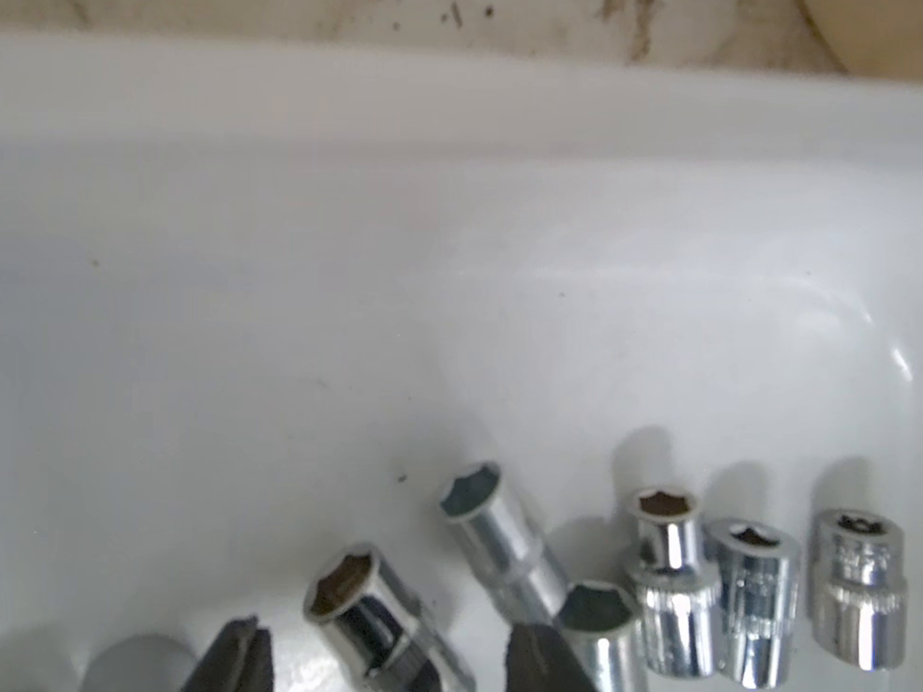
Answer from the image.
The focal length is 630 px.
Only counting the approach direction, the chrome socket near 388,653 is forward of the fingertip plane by 0.5 centimeters.
